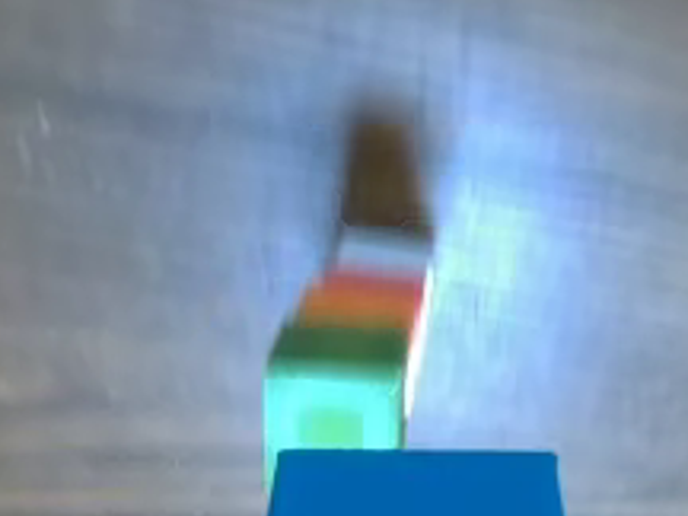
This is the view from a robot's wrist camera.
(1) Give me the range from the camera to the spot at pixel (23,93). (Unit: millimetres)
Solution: 290 mm
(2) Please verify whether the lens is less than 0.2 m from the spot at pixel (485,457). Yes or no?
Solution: yes
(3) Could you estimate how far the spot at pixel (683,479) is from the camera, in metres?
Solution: 0.304 m
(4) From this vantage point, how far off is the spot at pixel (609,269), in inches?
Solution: 11.3 in
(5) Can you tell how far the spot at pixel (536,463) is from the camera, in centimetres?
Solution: 9.2 cm
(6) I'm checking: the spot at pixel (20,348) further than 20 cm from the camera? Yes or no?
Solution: yes
